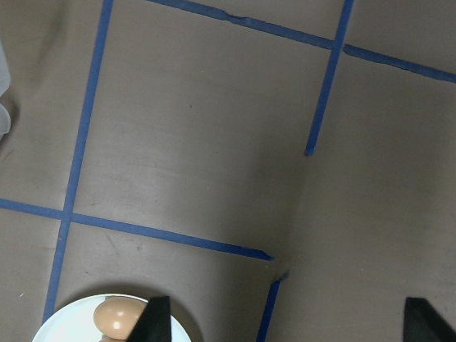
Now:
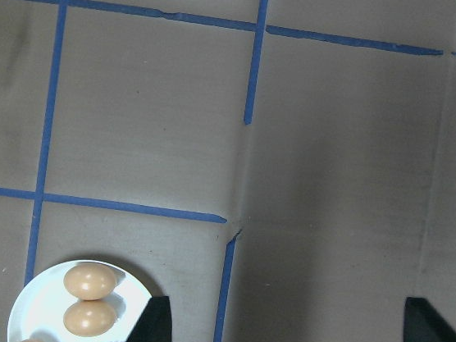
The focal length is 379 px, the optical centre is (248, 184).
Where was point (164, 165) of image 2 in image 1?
[213, 192]
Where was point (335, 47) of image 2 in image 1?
[414, 80]
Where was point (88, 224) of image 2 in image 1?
[122, 250]
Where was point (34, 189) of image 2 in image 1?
[61, 208]
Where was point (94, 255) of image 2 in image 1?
[127, 286]
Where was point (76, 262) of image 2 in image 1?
[109, 296]
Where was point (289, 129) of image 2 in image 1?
[353, 165]
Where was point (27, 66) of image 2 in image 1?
[60, 62]
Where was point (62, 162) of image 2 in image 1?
[96, 179]
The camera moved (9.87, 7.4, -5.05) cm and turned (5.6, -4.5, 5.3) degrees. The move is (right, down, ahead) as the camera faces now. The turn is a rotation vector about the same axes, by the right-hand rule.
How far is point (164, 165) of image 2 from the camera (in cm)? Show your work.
Match in image 1: (213, 192)
Lens distortion: small
Without the rotation = (213, 192) rotated by (-5.6, 4.5, -5.3) degrees = (245, 231)
Disparity in x = 245 - 164 = 81 px
Pixels from centre = 245 - 248 = -3 px
Depth = (focal length * move right - pixels from centre * move ahead) / disparity = (379 * 9.87 - (-3) * (-5.05)) / 81 = (3740.73 - 15.15) / 81 = 3725.58 / 81 = 46.0 cm
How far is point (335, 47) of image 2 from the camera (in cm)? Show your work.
Match in image 1: (414, 80)
Lens distortion: small
Without the rotation = (414, 80) rotated by (-5.6, 4.5, -5.3) degrees = (437, 99)
Disparity in x = 437 - 335 = 102 px
Pixels from centre = 437 - 248 = 189 px
Depth = (focal length * move right - pixels from centre * move ahead) / disparity = (379 * 9.87 - 189 * (-5.05)) / 102 = (3740.73 - (-954.45)) / 102 = 4695.18 / 102 = 46.0 cm
